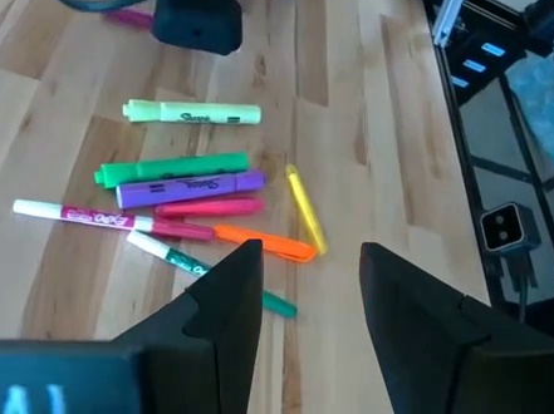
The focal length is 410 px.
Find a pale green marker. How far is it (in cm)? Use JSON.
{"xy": [142, 111], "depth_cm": 33.5}
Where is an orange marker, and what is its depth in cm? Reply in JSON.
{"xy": [293, 250], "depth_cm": 33.7}
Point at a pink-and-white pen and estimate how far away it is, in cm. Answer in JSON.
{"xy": [38, 208], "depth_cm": 27.4}
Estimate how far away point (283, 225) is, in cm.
35.4
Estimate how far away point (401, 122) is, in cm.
48.7
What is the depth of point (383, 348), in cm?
8.9
